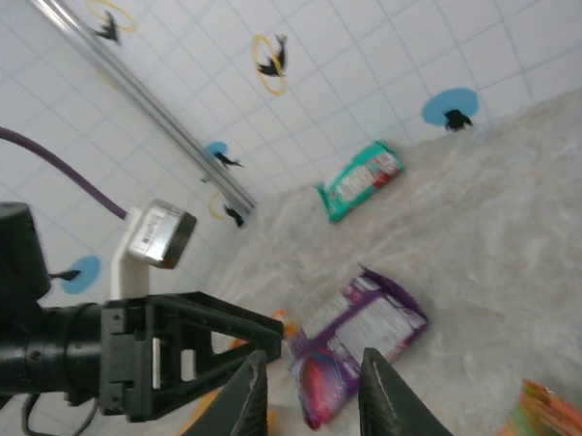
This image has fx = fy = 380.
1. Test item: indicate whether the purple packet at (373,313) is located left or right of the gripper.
Right.
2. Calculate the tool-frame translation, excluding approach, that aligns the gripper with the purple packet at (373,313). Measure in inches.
2.5 inches right / 6.7 inches down.
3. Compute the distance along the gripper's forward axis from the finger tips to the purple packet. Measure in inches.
9.5 inches.
